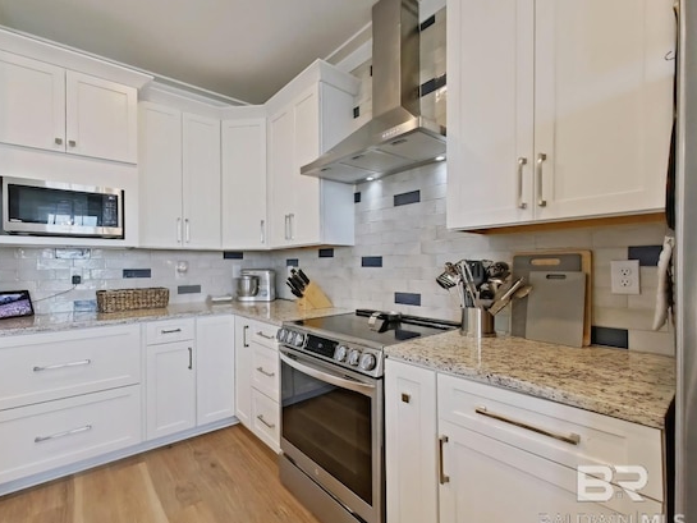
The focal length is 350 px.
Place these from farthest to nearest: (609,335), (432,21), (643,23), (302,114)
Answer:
(302,114) → (432,21) → (609,335) → (643,23)

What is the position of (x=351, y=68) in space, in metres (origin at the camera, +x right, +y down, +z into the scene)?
(0.01, -1.41, 2.58)

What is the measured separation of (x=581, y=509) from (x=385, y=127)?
1.56 metres

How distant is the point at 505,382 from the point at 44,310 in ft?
9.43

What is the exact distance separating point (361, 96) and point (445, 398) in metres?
2.10

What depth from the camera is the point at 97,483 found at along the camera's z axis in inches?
74.8

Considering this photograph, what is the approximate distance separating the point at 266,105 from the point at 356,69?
754 mm

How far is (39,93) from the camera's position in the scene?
6.58ft

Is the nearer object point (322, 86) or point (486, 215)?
point (486, 215)

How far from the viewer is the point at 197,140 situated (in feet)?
8.90

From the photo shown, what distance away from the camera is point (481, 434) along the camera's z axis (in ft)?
3.63

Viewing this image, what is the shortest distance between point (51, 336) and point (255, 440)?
142 cm

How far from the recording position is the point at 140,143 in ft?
8.04

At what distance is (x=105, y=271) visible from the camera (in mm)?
2587

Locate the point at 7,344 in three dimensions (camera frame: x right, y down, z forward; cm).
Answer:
(-180, 44, 175)

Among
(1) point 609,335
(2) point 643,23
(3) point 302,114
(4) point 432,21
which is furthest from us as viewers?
(3) point 302,114

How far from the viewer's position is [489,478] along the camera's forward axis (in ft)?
3.58

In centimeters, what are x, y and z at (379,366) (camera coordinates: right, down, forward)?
(12, 42, 140)

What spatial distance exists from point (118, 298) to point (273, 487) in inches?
66.0

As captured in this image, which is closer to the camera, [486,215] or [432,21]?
[486,215]

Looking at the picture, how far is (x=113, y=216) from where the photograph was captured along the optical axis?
2278 millimetres

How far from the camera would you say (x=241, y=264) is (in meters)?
3.29

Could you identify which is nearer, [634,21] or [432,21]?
[634,21]
